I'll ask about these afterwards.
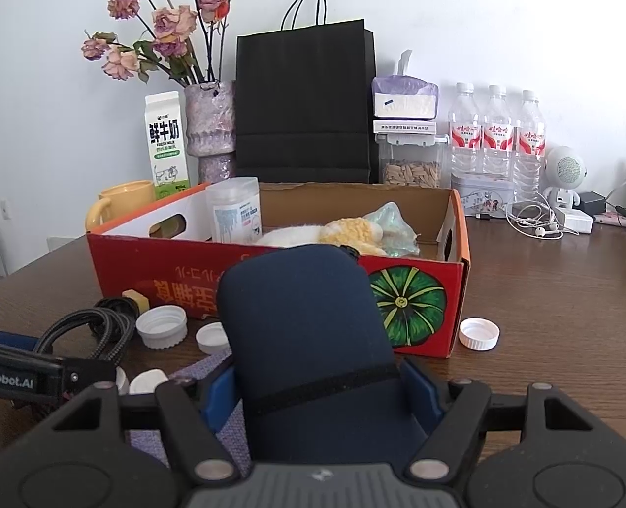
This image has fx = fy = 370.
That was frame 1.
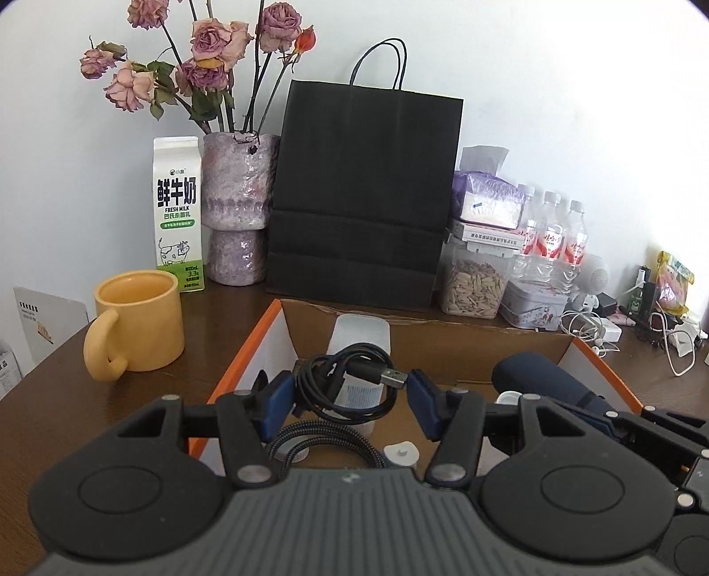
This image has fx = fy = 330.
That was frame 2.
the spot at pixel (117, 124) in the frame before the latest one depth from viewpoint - 87.3cm
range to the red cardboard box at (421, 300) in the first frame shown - 21.7cm
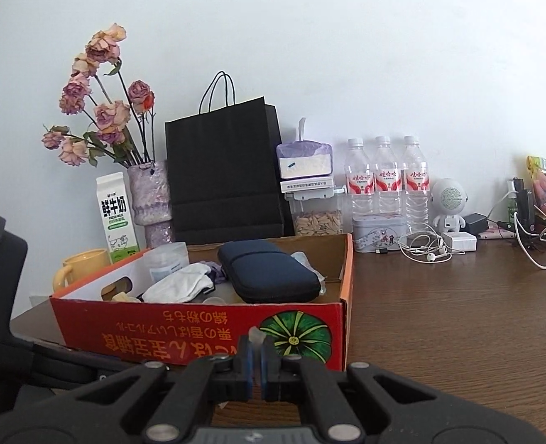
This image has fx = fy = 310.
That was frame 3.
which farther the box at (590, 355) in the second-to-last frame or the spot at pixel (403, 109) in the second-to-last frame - the spot at pixel (403, 109) in the second-to-last frame
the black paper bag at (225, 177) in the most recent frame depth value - 65.0cm
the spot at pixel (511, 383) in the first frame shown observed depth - 20.0cm
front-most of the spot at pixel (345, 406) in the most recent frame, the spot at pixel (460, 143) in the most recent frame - the spot at pixel (345, 406) in the most recent frame
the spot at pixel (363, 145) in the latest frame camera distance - 65.9cm
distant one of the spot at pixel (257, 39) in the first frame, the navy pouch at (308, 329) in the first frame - the spot at pixel (257, 39) in the first frame
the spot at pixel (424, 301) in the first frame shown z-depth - 21.7cm
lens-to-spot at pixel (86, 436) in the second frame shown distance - 18.8cm
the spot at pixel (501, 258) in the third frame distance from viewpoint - 44.5cm
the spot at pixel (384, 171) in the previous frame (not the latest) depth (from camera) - 44.3cm
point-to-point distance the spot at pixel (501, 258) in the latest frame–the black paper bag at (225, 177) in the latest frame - 57.4cm
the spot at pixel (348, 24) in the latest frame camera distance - 62.8cm
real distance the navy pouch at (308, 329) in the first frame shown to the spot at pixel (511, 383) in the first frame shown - 15.8cm
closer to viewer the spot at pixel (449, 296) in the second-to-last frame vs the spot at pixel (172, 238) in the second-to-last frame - the spot at pixel (172, 238) in the second-to-last frame
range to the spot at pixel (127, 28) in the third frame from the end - 75.8cm
